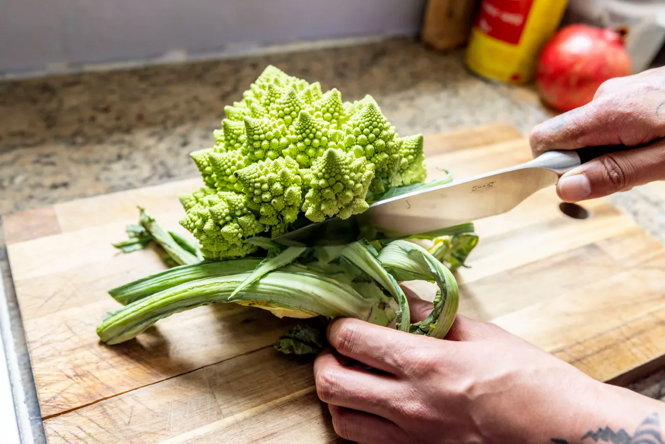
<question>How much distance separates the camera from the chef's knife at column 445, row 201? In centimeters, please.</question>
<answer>41.4 centimeters</answer>
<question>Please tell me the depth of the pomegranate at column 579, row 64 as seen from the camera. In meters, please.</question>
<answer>0.648 meters</answer>
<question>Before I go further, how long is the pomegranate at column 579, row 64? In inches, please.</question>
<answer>3.9 inches</answer>
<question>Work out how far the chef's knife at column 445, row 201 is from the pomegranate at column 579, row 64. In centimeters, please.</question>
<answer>32.1 centimeters</answer>
